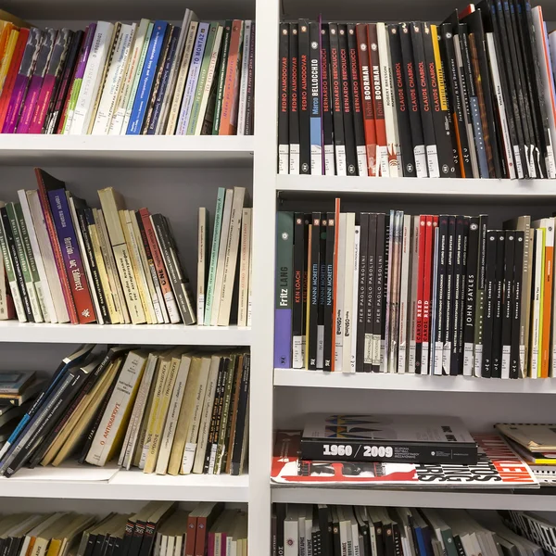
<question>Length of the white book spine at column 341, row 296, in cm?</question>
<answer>22.5</answer>
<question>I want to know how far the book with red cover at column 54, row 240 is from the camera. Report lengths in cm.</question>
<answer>125.0</answer>
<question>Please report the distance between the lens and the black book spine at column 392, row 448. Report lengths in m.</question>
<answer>1.222</answer>
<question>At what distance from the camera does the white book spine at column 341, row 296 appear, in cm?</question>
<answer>118.7</answer>
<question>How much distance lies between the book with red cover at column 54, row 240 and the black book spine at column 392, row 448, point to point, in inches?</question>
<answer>23.5</answer>
